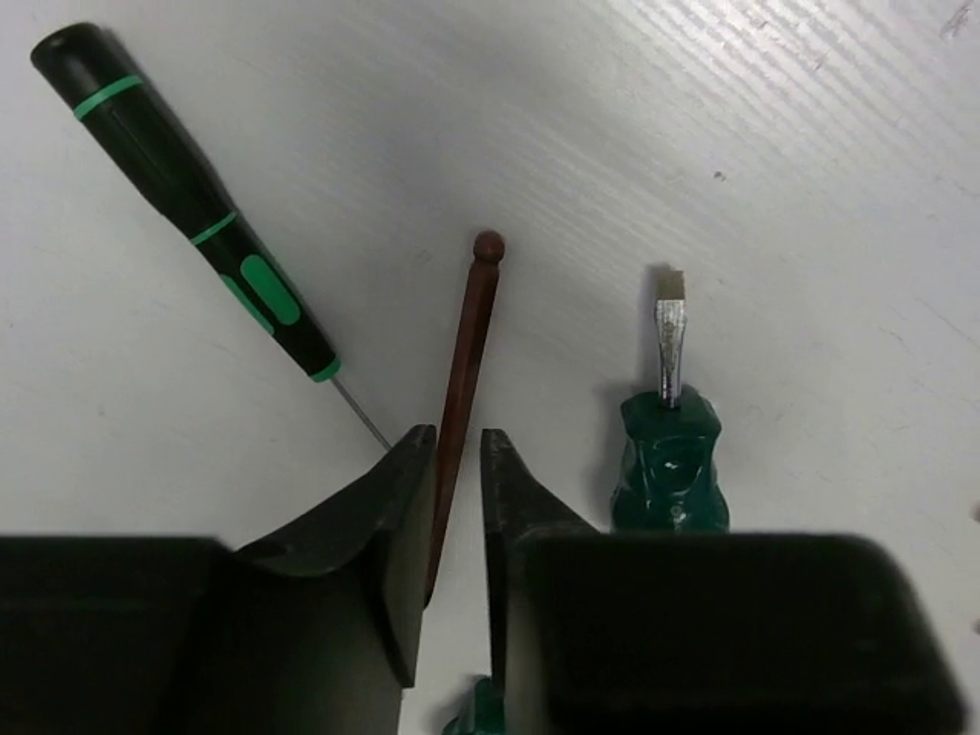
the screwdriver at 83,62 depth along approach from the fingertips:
0.05 metres.
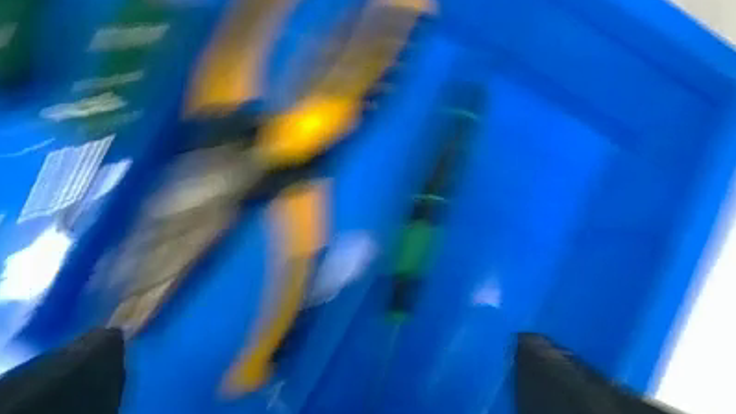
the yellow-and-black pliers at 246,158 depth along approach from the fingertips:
0.11 metres.
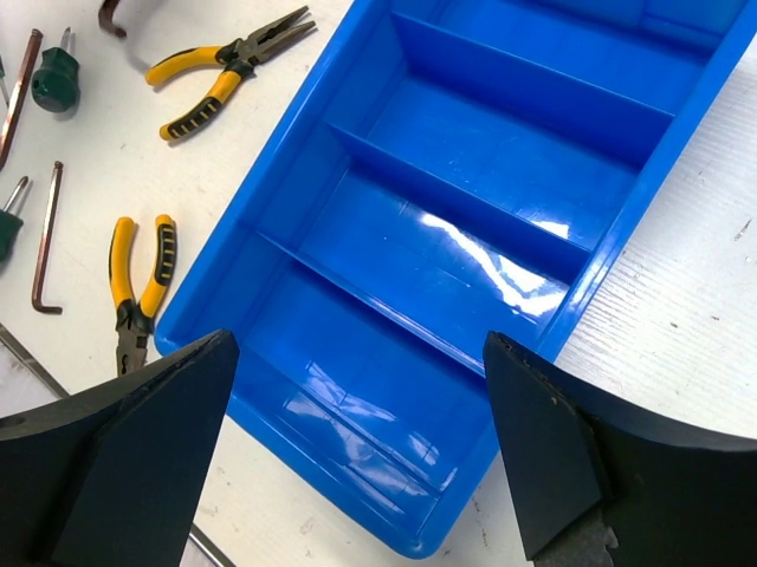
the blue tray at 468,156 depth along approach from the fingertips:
0.19 metres.
